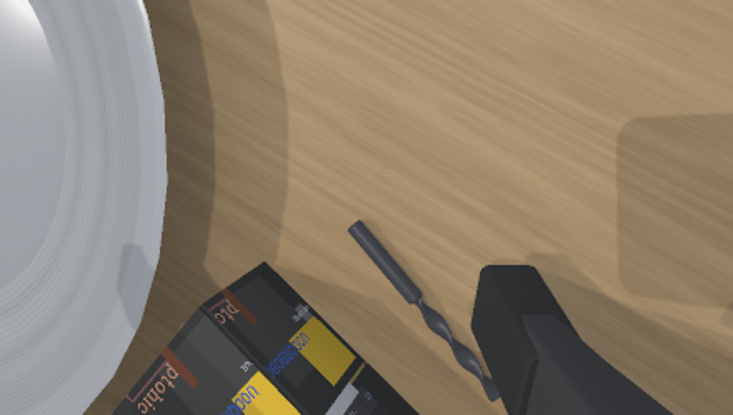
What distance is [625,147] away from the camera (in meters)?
0.162

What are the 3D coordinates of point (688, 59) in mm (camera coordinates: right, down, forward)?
(65, -31, 155)

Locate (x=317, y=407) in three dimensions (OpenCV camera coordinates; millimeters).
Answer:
(-12, 47, 166)

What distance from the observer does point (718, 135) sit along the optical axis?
157 mm

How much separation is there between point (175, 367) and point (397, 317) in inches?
2.32

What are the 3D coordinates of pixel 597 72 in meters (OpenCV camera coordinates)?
(0.049, -0.030, 0.160)

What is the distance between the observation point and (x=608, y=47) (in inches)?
6.24

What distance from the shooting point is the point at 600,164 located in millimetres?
165

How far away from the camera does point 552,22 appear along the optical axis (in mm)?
160

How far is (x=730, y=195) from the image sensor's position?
0.521 feet

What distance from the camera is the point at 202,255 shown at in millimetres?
203

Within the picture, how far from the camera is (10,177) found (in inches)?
8.45

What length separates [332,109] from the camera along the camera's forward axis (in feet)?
0.591
